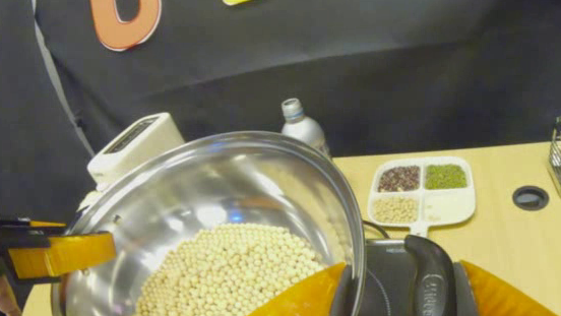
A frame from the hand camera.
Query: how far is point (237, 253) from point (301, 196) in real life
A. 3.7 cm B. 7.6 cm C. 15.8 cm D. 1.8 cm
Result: B
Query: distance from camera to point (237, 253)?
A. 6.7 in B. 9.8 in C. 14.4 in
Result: B
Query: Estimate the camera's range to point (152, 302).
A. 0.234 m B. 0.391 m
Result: A
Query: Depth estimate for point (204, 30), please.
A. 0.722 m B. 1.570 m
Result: A
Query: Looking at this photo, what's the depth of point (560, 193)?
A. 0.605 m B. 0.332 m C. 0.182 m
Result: B
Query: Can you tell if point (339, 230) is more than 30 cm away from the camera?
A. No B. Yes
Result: A
